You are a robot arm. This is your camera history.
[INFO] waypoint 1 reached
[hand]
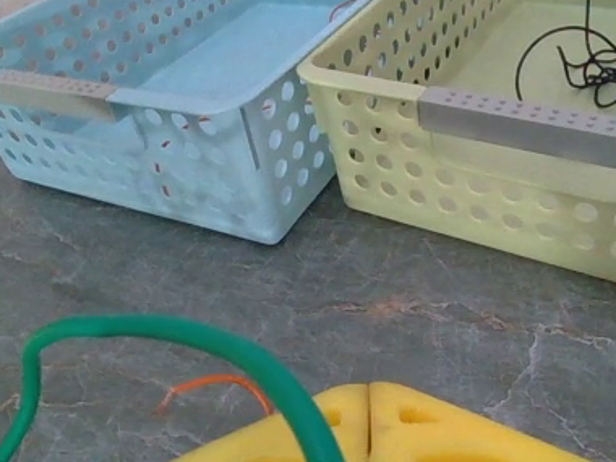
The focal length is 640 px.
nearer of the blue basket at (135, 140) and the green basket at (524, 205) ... The green basket
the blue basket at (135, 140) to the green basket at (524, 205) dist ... 171mm
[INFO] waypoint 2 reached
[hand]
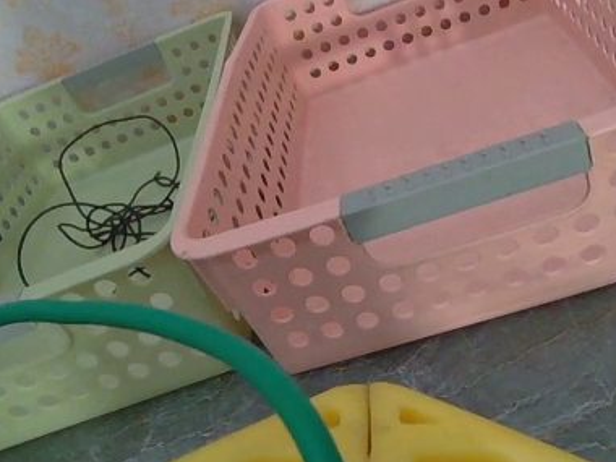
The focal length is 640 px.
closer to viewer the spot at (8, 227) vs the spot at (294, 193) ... The spot at (294, 193)
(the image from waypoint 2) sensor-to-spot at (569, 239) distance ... 220mm
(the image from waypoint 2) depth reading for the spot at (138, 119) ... 509mm
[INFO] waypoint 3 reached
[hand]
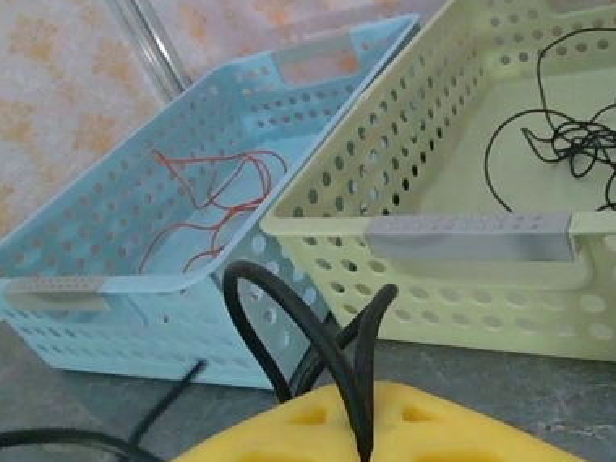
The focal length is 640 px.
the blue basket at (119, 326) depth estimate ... 334mm
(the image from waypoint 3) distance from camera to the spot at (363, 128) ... 354mm
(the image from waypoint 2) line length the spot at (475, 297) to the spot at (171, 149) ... 332mm
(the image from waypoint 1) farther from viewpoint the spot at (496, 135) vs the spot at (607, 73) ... The spot at (607, 73)
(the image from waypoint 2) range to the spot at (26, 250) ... 469mm
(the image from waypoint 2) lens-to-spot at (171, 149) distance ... 509mm
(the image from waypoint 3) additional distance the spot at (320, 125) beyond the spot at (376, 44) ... 73mm
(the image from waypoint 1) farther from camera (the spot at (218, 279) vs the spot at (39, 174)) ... The spot at (39, 174)
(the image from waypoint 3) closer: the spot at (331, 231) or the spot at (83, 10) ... The spot at (331, 231)
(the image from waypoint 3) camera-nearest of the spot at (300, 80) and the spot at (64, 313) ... The spot at (64, 313)
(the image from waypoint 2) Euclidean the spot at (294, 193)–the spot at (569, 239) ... 185mm
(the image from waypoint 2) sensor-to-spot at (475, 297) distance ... 240mm
